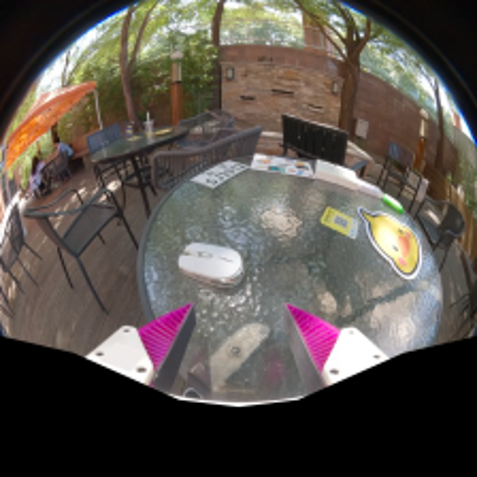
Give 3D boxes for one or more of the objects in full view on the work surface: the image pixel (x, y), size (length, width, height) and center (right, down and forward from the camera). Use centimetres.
- white computer mouse: [207, 262]; [9.7, 5.9, 2.5]; [-4.0, 4.0, 27.1] cm

